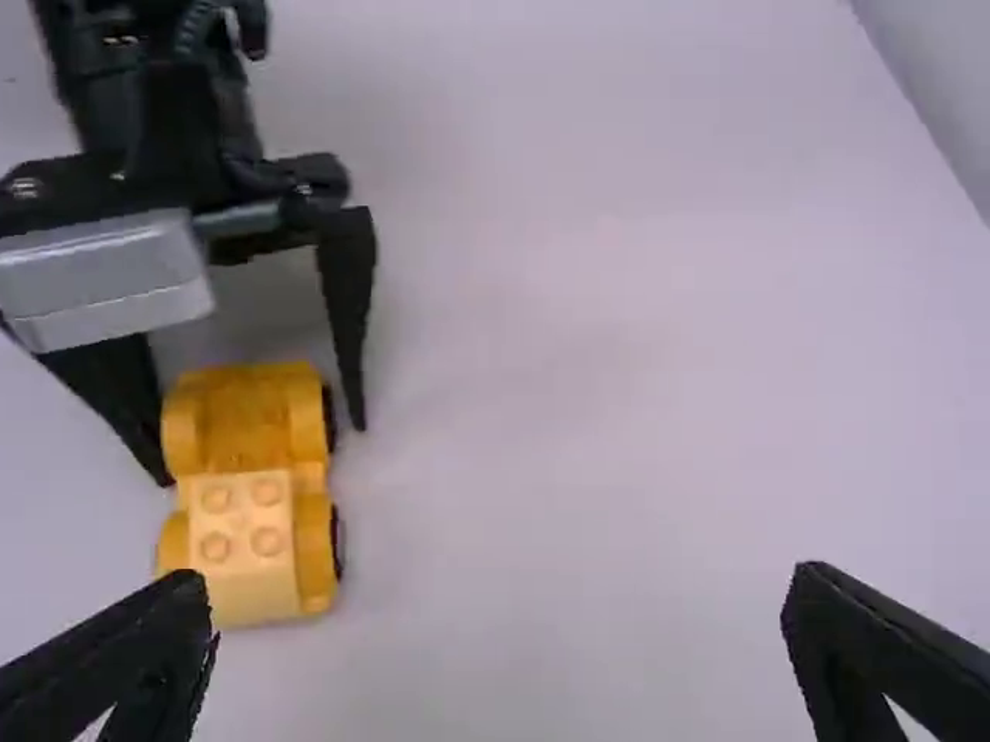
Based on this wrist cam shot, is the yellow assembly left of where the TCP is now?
Yep.

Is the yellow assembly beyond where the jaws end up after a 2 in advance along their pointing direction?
Yep.

